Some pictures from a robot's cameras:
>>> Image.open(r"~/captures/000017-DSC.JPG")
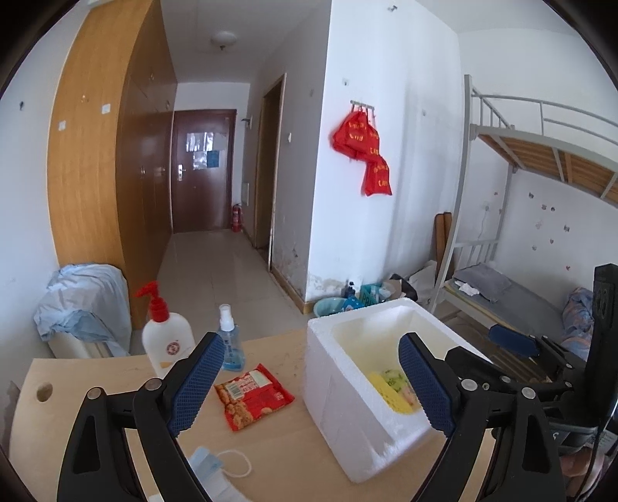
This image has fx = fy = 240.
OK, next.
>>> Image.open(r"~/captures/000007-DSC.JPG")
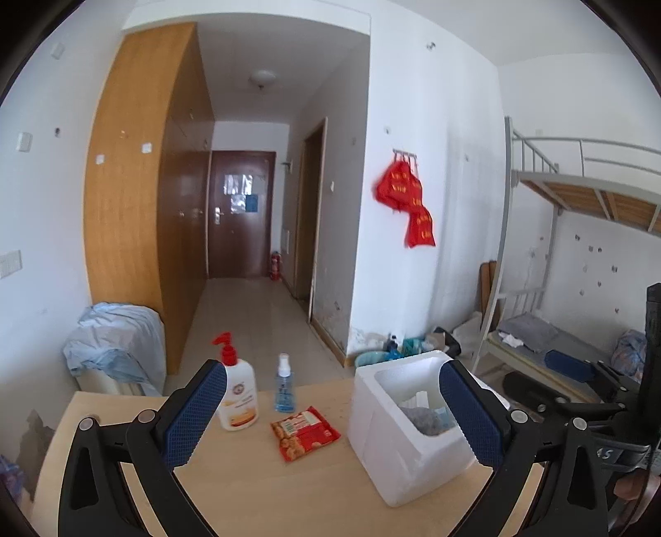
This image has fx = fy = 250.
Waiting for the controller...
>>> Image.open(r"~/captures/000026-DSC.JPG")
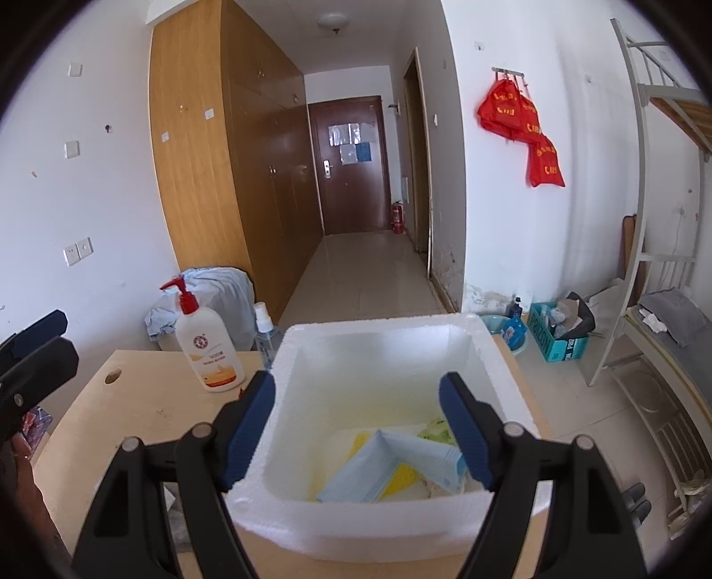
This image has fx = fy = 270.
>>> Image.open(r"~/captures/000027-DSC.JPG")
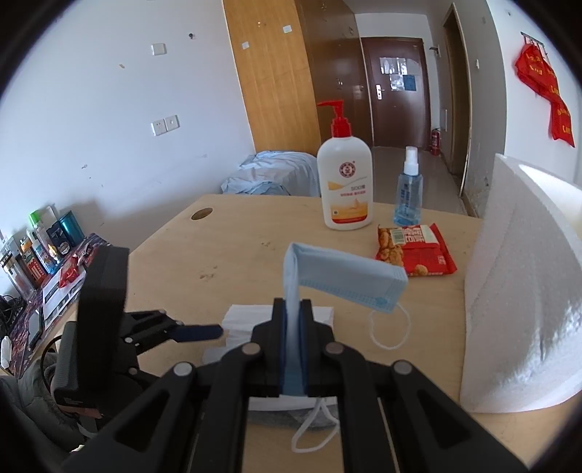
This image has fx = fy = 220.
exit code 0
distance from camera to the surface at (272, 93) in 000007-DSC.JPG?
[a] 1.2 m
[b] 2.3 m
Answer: b
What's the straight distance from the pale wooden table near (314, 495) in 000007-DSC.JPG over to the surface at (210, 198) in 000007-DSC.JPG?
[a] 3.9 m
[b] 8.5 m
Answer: a
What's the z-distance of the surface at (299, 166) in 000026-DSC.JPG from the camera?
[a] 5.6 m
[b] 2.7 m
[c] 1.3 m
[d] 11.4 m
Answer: b
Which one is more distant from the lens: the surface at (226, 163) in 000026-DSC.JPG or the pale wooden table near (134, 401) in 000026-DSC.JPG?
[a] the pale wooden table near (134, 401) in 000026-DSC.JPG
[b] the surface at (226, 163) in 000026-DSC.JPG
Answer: b
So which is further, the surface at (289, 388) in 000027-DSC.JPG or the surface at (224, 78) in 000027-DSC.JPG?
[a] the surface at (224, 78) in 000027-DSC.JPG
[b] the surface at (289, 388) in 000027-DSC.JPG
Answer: a
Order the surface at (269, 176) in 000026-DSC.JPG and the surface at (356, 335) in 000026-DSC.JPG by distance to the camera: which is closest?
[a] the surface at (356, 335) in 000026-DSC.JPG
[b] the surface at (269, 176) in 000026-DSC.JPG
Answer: a
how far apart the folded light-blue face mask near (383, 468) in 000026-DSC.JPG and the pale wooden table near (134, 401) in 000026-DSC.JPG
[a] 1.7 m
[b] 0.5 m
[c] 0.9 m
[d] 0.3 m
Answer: b
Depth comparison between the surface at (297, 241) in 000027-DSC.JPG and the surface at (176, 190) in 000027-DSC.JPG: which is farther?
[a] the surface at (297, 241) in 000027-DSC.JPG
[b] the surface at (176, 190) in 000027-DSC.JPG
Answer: b
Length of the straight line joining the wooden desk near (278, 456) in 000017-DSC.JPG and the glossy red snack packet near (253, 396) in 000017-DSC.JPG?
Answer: 0.1 m.
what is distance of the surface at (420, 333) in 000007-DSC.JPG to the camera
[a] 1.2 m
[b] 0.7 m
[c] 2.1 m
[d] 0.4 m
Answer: c
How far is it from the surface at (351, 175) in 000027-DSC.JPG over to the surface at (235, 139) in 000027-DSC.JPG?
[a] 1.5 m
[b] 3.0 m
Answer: a
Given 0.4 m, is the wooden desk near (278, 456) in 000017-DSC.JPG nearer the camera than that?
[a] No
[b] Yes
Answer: b
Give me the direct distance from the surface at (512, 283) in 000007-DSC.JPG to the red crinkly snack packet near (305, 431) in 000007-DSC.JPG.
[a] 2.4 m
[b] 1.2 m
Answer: a
